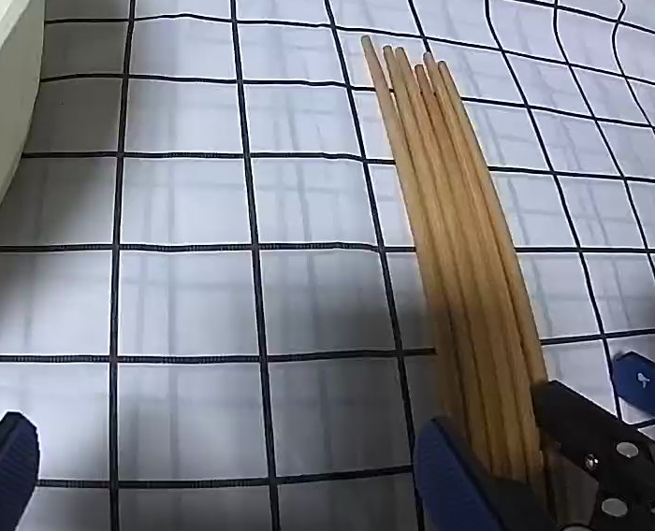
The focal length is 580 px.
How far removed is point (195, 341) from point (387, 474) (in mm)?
75

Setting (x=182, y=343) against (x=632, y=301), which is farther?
(x=632, y=301)

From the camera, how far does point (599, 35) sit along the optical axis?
0.310m

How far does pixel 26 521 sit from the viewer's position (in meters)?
0.139

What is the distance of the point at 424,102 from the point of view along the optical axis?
0.812 ft

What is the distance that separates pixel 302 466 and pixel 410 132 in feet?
0.463

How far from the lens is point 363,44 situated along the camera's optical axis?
0.257 metres

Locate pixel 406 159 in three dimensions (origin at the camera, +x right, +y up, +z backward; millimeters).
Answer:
(33, 42, -228)

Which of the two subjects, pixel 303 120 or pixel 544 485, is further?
pixel 303 120

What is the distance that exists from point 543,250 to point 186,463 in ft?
0.536

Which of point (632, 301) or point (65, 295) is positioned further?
point (632, 301)

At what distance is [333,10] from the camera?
264 mm

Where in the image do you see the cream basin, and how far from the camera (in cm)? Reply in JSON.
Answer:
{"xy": [5, 93], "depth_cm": 13.1}

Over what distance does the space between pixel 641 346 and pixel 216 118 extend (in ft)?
0.670

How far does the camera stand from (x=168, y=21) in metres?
0.236

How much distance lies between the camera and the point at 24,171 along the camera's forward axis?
18.7cm

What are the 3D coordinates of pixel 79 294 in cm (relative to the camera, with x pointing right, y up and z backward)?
(-8.0, -0.9, -17.4)

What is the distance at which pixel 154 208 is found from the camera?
19.4 cm
